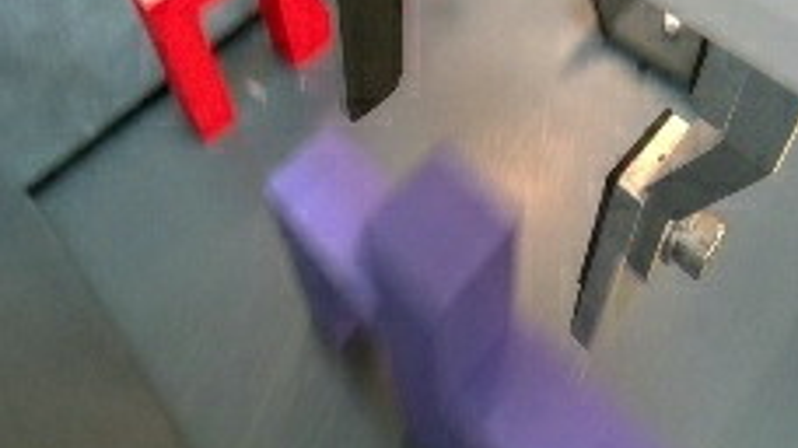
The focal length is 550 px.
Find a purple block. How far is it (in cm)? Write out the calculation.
Pixel: (323, 197)
Edge pixels: (308, 142), (374, 312)
Apparent size = sqrt((374 - 308)**2 + (312 - 142)**2) = 182 px
Actual size ~ 6.2 cm
Distance from the camera = focal length * actual size / apparent size = 550 * 6.2 / 182 = 18.7 cm
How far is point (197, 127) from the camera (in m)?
0.30
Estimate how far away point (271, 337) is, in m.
0.25
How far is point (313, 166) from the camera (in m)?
0.20
